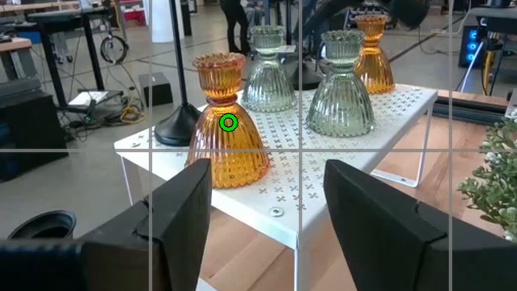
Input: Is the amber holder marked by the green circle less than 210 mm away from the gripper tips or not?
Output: Yes
